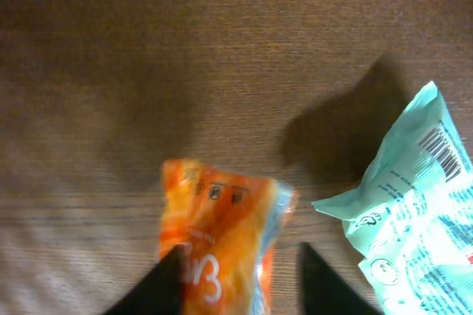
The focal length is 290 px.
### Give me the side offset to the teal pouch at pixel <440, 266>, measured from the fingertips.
9.5 cm right.

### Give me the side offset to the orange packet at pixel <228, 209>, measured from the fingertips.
0.4 cm left.

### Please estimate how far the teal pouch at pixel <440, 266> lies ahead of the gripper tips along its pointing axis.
2.8 cm.

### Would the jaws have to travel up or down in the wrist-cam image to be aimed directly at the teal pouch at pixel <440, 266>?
Down.

